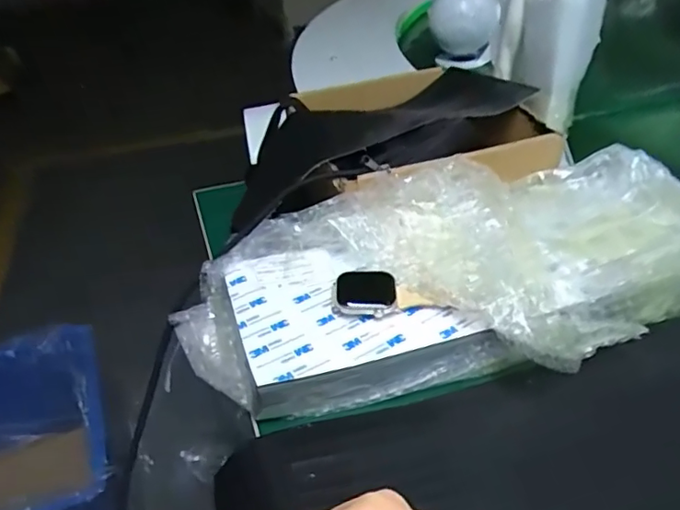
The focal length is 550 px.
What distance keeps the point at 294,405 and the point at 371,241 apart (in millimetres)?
130

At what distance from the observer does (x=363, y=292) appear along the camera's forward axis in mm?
370

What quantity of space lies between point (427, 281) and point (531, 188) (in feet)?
0.54

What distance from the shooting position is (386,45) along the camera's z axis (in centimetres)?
111.1

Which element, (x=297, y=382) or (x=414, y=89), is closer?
(x=297, y=382)

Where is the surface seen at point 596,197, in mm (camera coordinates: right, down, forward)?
(206, -46, 454)

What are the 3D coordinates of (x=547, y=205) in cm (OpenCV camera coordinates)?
(16.8, -4.0, 45.7)

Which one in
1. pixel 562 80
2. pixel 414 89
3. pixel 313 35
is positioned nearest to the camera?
pixel 562 80

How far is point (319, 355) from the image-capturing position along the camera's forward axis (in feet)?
1.12

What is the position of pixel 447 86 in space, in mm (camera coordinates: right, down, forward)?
(118, -186, 611)

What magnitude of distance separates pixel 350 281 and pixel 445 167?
119 mm

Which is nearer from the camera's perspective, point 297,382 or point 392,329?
point 297,382

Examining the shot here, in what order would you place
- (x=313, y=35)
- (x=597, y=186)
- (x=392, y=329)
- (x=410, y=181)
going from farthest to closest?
(x=313, y=35) > (x=597, y=186) > (x=410, y=181) > (x=392, y=329)

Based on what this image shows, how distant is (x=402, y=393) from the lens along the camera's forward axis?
0.35 m

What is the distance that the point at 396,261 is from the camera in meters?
0.39

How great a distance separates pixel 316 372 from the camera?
33.1 centimetres

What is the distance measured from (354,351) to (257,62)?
975 mm

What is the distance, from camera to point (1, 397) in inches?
42.11

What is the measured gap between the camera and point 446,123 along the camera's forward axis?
18.90 inches

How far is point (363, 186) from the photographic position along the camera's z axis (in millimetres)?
418

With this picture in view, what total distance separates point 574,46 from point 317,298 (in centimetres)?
35.3

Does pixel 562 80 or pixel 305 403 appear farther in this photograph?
pixel 562 80

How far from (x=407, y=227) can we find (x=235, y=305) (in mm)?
138
